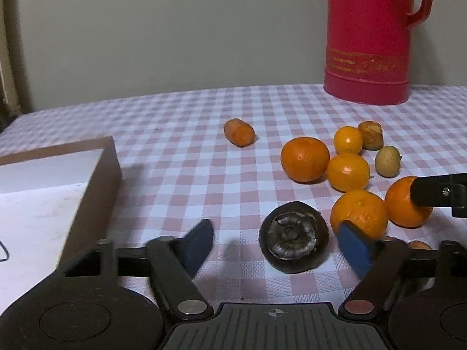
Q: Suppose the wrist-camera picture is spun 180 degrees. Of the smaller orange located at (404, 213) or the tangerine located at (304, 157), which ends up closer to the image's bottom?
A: the tangerine
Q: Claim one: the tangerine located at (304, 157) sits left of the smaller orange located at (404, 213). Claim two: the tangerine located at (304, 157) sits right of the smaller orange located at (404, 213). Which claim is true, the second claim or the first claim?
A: the first claim
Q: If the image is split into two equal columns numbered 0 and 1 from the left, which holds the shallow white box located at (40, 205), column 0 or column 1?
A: column 0
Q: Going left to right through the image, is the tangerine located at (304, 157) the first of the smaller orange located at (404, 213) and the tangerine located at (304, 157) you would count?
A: yes
